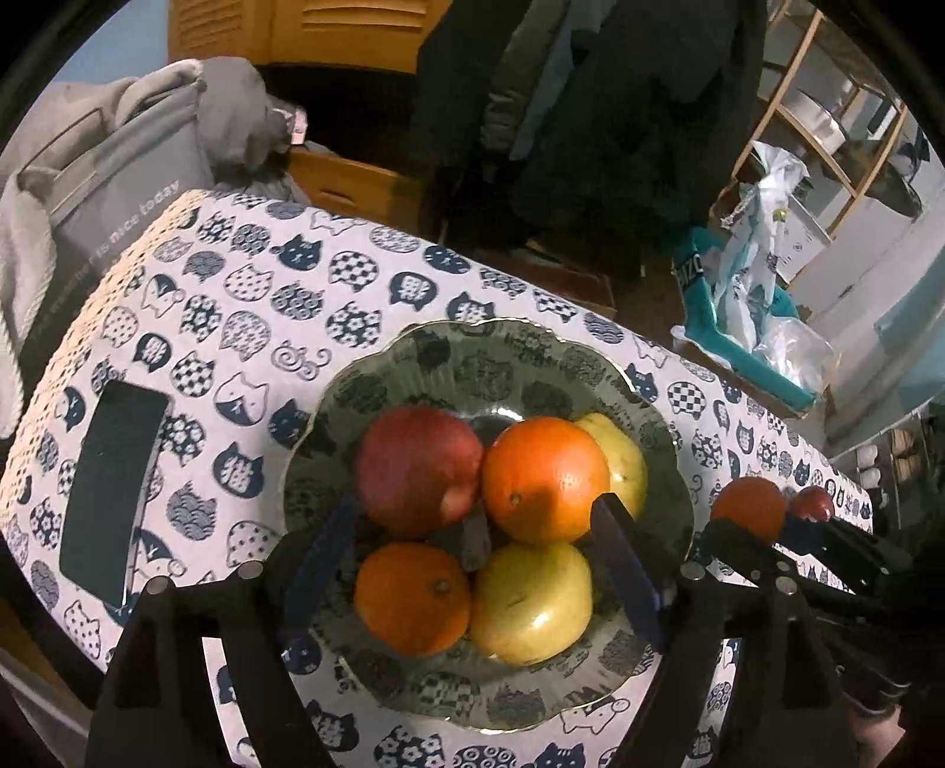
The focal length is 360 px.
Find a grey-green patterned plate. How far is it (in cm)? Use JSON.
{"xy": [497, 374], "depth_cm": 26.7}
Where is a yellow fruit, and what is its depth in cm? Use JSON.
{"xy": [533, 601], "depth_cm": 15.0}
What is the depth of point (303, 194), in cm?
63.7
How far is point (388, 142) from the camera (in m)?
0.594
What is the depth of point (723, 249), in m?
0.470
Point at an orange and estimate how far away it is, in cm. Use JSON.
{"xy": [546, 470], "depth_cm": 15.7}
